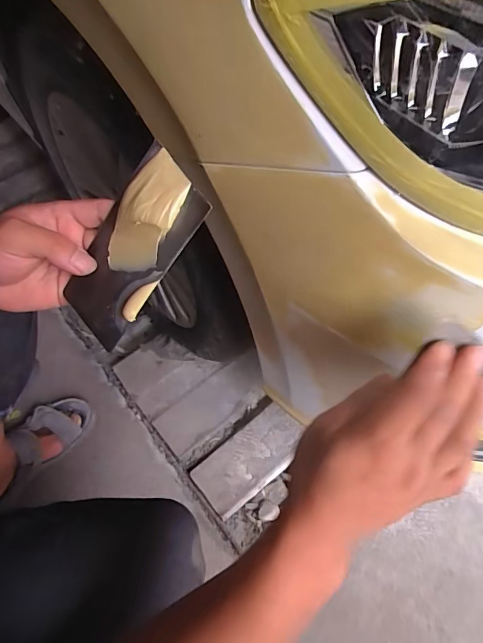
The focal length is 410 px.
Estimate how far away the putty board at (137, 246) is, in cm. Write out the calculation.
Edges: (184, 174), (88, 327)
Actual size ≈ 12.8 cm
Size in the image = √((184 - 88)² + (327 - 174)²) = 181 px
Depth = focal length · actual size / size in the image = 410 · 12.8 / 181 = 29.0 cm
